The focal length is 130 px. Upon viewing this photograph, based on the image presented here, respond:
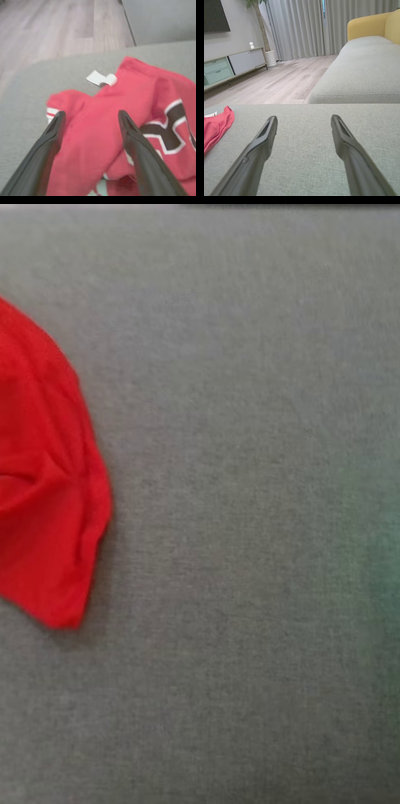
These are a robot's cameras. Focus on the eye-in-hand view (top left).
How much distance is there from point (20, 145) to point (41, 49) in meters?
1.018

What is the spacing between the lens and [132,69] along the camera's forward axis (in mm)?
239

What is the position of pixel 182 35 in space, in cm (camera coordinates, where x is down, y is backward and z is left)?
(-20.0, -44.1, -27.1)

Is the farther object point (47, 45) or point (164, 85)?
point (47, 45)

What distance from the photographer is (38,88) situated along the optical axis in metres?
0.259

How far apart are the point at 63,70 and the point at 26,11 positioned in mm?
1886

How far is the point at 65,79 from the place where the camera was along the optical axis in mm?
263

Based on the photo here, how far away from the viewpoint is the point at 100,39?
1031mm

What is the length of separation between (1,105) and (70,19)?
132.8cm

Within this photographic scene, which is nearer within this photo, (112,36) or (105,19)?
(112,36)

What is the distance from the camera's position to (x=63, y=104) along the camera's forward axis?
0.171m

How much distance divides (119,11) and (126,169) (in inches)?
59.74

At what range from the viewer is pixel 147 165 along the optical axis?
64mm

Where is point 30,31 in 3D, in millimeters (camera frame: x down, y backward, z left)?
(-638, -1255, 643)

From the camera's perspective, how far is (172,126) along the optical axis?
0.105 metres

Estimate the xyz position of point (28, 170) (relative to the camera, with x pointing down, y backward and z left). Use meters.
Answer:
(0.035, -0.060, 0.033)

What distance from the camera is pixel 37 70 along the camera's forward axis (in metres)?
0.298

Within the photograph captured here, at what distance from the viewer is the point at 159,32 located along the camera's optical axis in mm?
500

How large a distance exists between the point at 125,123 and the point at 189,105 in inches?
3.26

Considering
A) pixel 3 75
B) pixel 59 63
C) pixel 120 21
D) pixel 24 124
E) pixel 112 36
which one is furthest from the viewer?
pixel 120 21

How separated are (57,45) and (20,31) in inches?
21.94

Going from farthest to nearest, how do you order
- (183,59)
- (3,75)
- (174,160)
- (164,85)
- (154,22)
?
(3,75), (154,22), (183,59), (164,85), (174,160)
